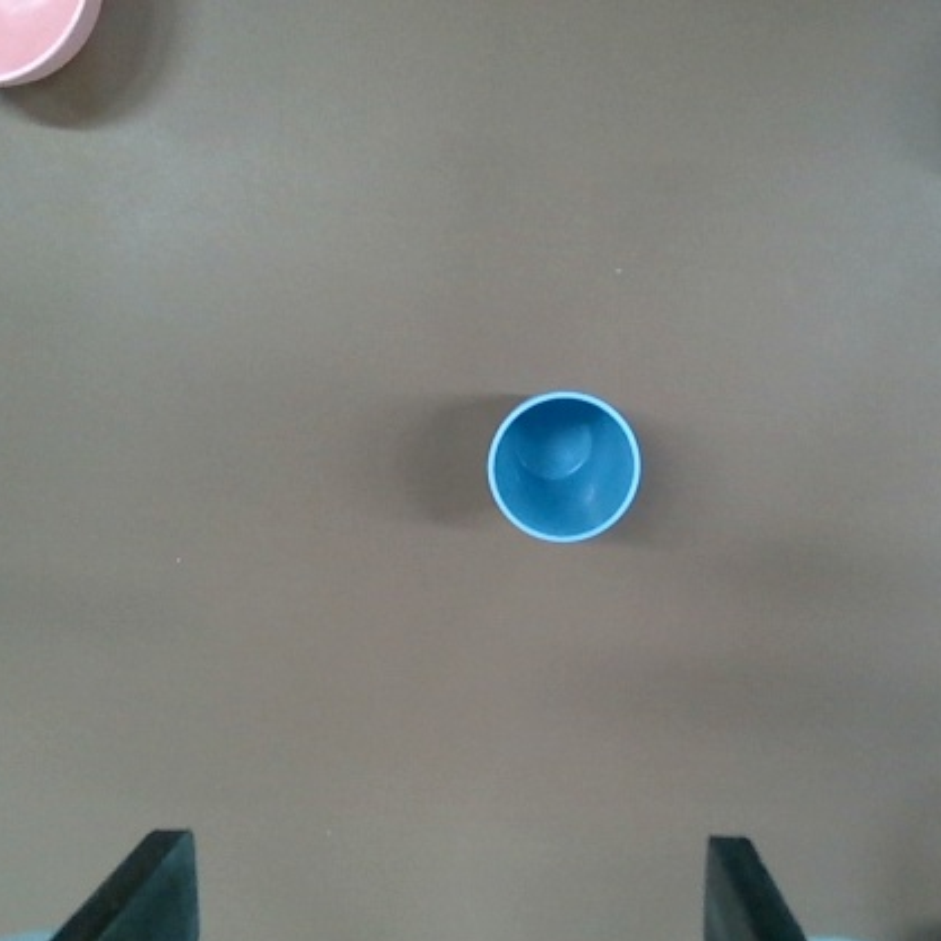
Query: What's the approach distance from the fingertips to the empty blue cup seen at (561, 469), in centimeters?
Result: ~39.8 centimeters
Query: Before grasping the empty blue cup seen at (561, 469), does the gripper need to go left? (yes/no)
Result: no
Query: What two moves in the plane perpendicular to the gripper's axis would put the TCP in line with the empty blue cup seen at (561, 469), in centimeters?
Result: 4.3 centimeters right and 6.0 centimeters up
